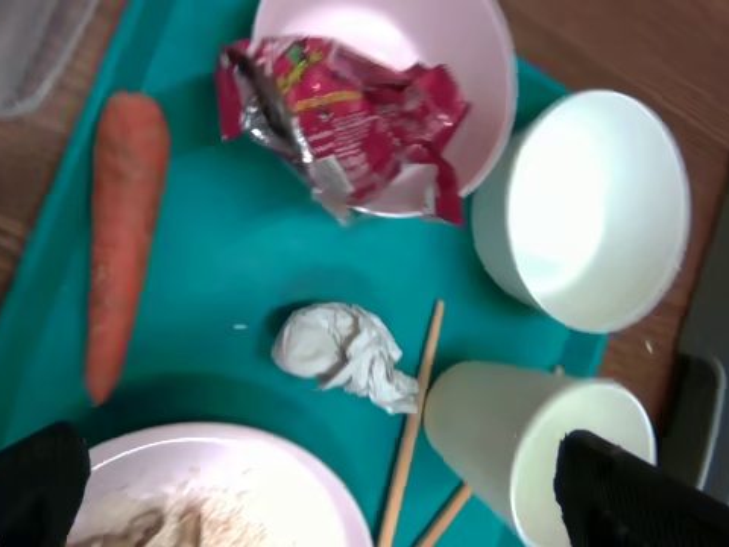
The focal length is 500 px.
**From the camera's view, which side of the orange carrot should you push, left or right, to slide it toward the red wrapper?
(A) left
(B) right**
(A)

**Using top-left origin pixel coordinates, which of the orange carrot or the crumpled tissue has the minimum vertical coordinate?
(A) the crumpled tissue
(B) the orange carrot**
(B)

**To switch this shot from landscape to portrait, suppose you rotate it a quarter turn to the right, clockwise. Would the red wrapper then sit above or below the orange carrot?
(A) above
(B) below**
(B)

**To slide the empty bowl at (590, 205) away from the centre of the photo, which side of it should you push on, right or left?
(A) left
(B) right**
(A)

**In top-left-origin pixel coordinates, is the y of the orange carrot minus the y of the crumpled tissue positive or negative?
(A) positive
(B) negative**
(B)

**To bring the white bowl at (482, 61) to the middle of the view, should the viewport pan right or left?
(A) left
(B) right**
(B)

